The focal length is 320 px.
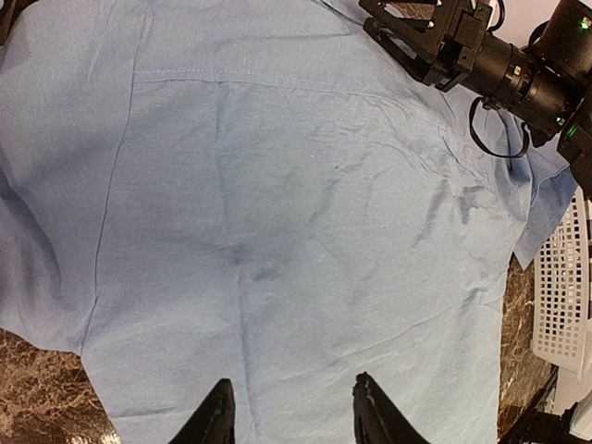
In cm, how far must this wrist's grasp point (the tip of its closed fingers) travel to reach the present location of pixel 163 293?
10.4

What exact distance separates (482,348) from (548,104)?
0.28 meters

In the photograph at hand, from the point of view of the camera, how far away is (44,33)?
0.454 ft

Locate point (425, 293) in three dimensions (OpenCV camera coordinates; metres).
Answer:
(0.127, 0.065, 0.268)

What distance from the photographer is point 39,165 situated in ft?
0.45

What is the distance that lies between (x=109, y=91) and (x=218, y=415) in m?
0.18

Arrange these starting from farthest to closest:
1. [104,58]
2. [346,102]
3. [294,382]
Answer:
[346,102] → [294,382] → [104,58]

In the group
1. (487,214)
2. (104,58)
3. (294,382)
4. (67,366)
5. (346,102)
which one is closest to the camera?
(67,366)

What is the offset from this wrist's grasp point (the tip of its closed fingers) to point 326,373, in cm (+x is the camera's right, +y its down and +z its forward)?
(2.6, 5.4, 11.8)

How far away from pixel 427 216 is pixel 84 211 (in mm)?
274

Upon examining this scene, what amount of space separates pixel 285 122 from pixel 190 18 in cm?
10.5

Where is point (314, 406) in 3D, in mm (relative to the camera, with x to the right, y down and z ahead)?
(19, 132, 203)

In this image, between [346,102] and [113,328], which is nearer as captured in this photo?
[113,328]

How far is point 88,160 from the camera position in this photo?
6.02 inches

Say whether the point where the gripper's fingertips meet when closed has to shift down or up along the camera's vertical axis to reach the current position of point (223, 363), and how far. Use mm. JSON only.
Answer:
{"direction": "down", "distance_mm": 31}

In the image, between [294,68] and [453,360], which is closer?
[294,68]

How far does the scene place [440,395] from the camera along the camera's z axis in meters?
0.27

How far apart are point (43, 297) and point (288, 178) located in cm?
16.9

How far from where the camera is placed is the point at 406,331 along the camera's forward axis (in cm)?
25.2

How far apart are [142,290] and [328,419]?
0.16 metres

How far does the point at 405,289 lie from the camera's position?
255 mm

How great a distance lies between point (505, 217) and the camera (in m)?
0.37

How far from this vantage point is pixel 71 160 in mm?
148

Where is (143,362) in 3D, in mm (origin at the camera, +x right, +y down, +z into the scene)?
(-81, 78, 155)

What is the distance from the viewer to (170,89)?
0.586ft

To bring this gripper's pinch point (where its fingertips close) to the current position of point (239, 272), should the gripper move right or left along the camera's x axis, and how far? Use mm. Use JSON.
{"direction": "left", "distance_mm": 32}

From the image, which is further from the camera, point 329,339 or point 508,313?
point 508,313
